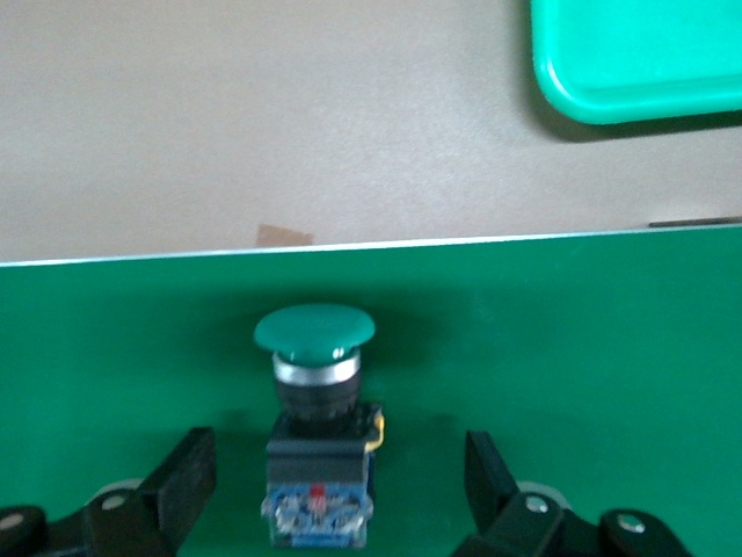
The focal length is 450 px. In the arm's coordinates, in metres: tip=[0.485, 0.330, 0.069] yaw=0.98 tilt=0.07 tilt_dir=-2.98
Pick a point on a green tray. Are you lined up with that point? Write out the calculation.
Green tray: pixel (615, 60)
Where the gripper would land: (344, 443)
Offset right in the picture ≈ 0.129 m
Offset up in the picture ≈ 0.163 m
Picture right, in the arm's axes = (cos(yaw), sin(yaw)) = (cos(0.98), sin(0.98)) = (0.557, 0.830)
Picture up, in the arm's axes = (-sin(yaw), cos(yaw)) = (-0.830, 0.557)
Move = offset right * picture right + offset up * picture up = 0.129 * (0.557, 0.830) + 0.163 * (-0.830, 0.557) = (-0.063, 0.198) m
Target = tip + move = (0.485, 0.330) + (-0.063, 0.198) = (0.422, 0.528) m
Distance to move = sqrt((-0.063)^2 + 0.198^2) = 0.208 m
Lined up (within 0.02 m)? 0.208 >= 0.02, so no
